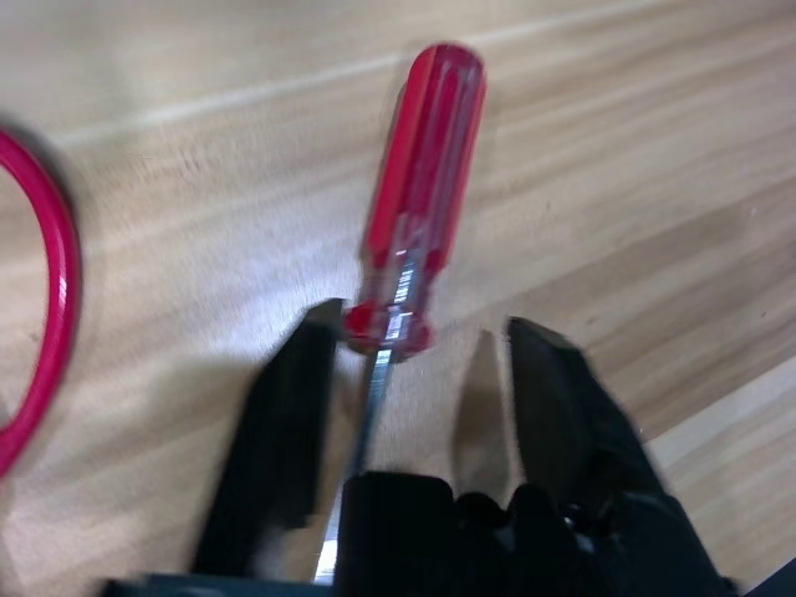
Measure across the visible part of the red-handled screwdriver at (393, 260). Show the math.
Actual size ≈ 1.9 cm
Endpoints: (368, 254), (441, 271)
Size in the image = sqrt((441 - 368)^2 + (271 - 254)^2) = 75 px
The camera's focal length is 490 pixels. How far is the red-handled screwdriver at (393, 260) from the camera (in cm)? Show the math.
Distance = focal length * actual size / size in the image = 490 * 1.9 / 75 = 12.4 cm
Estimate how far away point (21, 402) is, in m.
0.115
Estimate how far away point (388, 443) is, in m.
0.125
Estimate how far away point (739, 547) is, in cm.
13.4
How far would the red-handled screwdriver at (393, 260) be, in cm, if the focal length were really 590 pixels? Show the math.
Distance = focal length * actual size / size in the image = 590 * 1.9 / 75 = 14.9 cm
